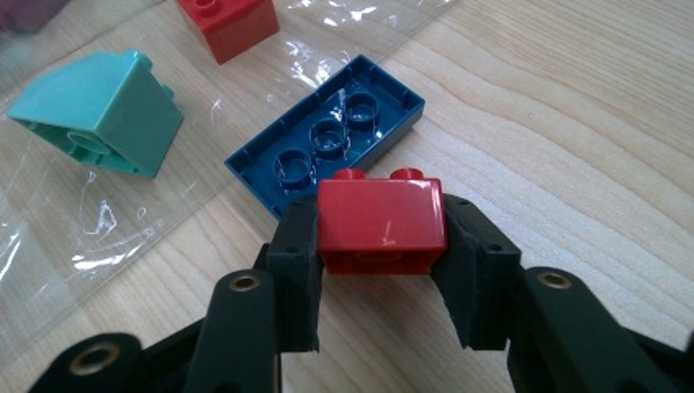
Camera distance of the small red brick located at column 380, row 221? 7.7 cm
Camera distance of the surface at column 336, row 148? 11.7 cm
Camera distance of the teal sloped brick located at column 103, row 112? 10.5 cm
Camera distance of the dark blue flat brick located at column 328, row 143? 12.4 cm
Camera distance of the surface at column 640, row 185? 12.0 cm
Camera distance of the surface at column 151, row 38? 15.9 cm
